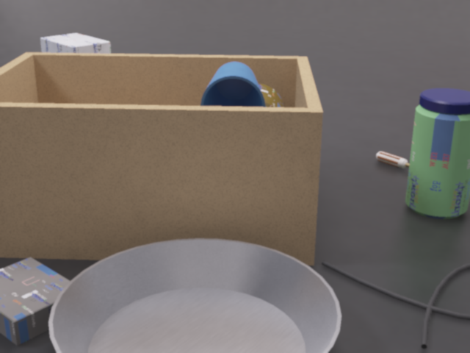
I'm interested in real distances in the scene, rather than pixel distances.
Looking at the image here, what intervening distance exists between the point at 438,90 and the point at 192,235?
0.36m

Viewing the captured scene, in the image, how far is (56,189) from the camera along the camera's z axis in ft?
2.23

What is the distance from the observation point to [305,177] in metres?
0.67

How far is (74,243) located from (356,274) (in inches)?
11.84

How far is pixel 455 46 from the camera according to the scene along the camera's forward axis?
183.5 cm

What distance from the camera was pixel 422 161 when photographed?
31.18 inches

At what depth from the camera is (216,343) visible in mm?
568

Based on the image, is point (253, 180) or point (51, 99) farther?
point (51, 99)

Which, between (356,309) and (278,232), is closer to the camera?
(356,309)

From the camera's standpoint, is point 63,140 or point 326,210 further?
point 326,210

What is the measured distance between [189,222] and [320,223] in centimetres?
18.7

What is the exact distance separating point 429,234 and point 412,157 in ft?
0.33

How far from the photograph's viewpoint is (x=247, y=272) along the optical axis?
0.65 m

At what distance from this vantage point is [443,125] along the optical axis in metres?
0.76

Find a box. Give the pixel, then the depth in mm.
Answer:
(27, 298), 593 mm

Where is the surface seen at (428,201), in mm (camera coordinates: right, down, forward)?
(236, 31, 801)

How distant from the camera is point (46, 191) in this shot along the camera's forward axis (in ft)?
2.24

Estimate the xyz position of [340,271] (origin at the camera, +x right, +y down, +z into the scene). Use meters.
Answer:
(0.110, 0.098, 0.684)
